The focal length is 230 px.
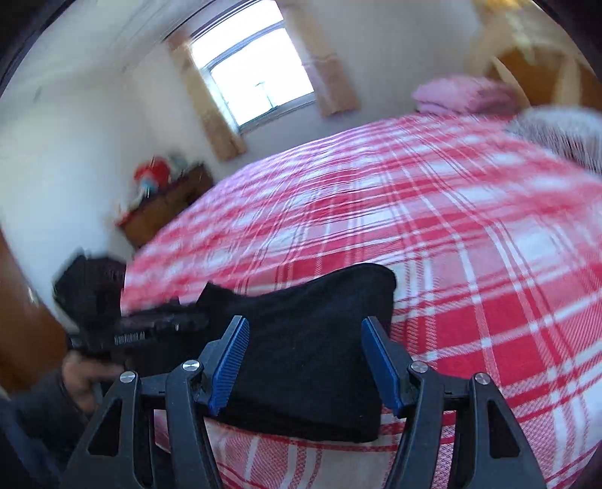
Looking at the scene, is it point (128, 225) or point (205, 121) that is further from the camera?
point (205, 121)

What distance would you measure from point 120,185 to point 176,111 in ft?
3.81

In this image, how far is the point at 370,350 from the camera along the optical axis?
10.0 cm

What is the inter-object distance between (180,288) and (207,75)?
2704 mm

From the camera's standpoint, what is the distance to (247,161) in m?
2.48

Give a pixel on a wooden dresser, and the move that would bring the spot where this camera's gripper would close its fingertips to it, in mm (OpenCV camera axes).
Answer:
[166, 203], offset (-1405, -601, 1884)

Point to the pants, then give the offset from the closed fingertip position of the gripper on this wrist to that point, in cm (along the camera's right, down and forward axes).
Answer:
(312, 339), offset (0.6, 2.4, 3.8)

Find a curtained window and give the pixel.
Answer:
[260, 75]

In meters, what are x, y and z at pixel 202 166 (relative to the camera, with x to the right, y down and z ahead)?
(-1.250, -1.148, 2.508)

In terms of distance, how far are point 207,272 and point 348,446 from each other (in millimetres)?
413

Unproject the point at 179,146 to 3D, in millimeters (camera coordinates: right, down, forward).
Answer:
(-1629, -1486, 2458)

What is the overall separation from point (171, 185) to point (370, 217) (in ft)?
7.95

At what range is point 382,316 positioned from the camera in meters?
0.16

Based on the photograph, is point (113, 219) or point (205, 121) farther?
point (205, 121)

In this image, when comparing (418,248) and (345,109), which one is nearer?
(418,248)

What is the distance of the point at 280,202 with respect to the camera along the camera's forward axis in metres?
0.58

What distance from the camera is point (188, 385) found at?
2.42 inches

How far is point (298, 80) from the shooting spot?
1.85 metres

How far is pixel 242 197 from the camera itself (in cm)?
81.3

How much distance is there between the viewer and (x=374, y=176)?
484 millimetres
